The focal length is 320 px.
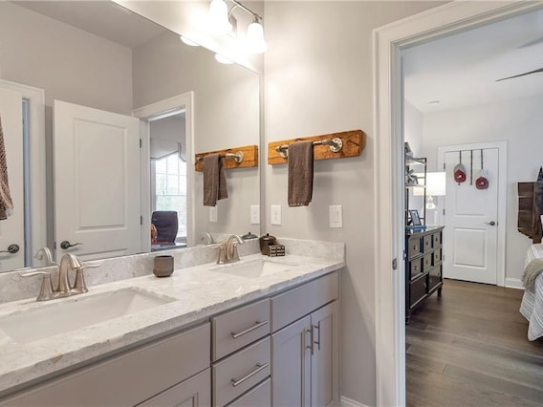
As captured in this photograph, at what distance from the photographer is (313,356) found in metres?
1.58

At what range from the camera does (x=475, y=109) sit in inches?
183

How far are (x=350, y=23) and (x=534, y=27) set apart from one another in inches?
72.4

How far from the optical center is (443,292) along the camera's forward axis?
165 inches

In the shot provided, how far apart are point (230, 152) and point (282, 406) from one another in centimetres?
143

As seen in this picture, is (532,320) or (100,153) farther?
(532,320)

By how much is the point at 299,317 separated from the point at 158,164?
104cm

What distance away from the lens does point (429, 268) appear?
359cm

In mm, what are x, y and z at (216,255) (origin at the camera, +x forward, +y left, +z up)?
(1868, 319, -303)

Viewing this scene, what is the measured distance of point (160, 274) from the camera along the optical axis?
147 centimetres

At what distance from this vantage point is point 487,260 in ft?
15.0

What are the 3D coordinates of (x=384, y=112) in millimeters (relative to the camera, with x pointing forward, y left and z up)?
(1662, -590, 475)

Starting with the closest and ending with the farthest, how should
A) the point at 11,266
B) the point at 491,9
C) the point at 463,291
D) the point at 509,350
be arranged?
the point at 11,266, the point at 491,9, the point at 509,350, the point at 463,291

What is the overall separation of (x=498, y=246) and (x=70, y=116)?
5.22 m

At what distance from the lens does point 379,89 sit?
5.50 feet

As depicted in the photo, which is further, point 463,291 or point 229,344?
point 463,291

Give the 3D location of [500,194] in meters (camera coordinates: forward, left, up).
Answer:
(4.50, -3.24, 0.13)

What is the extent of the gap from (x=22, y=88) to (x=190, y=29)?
2.95 feet

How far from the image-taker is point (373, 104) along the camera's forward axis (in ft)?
5.58

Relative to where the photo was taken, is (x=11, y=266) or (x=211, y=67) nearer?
(x=11, y=266)

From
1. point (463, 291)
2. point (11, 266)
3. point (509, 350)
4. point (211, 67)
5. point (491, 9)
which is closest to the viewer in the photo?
point (11, 266)

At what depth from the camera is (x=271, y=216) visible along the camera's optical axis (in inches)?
85.0

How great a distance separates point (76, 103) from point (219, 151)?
848mm
